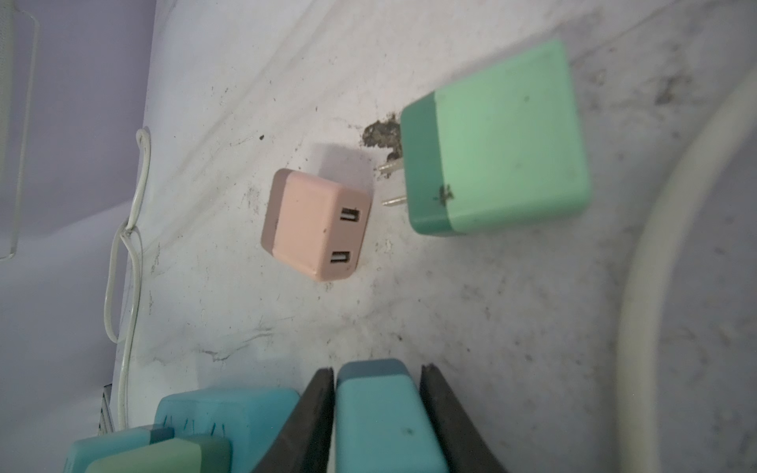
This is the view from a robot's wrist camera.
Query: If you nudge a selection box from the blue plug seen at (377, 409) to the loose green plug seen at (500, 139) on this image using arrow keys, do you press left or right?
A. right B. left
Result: A. right
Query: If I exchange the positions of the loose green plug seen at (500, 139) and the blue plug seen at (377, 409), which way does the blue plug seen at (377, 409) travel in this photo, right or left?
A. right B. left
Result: A. right
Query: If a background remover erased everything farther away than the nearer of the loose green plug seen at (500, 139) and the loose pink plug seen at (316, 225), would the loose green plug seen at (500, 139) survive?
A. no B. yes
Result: B. yes
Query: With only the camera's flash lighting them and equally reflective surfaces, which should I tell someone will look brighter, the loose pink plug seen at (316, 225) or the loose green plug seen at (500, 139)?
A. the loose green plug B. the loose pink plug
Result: A. the loose green plug
